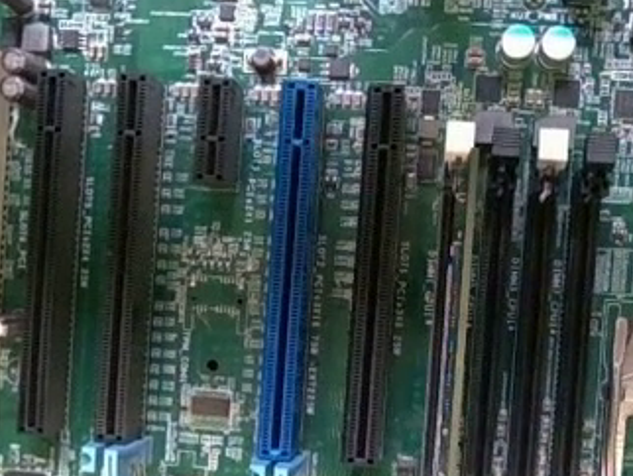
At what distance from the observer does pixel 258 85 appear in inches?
7.90

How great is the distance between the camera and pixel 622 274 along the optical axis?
0.182 meters

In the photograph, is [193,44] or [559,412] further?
[193,44]

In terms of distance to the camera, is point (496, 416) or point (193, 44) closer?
point (496, 416)

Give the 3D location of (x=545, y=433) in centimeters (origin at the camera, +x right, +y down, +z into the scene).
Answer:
(5.5, 4.7, 18.0)

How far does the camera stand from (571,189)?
0.183 metres

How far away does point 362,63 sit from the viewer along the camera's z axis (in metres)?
0.197

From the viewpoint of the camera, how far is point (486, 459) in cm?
18.1

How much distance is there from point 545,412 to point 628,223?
50mm

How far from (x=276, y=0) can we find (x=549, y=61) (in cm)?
7.0

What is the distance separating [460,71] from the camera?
193 millimetres

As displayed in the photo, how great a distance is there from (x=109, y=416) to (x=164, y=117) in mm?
76

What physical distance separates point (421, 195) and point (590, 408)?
66mm

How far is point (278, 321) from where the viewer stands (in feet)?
0.609

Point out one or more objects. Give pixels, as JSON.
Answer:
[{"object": "thin ram", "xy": [457, 366]}]

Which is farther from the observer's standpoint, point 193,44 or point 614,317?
point 193,44

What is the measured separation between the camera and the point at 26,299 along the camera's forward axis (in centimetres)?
19.8

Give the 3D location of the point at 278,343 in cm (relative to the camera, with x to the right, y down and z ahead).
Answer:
(-0.9, 2.5, 18.5)
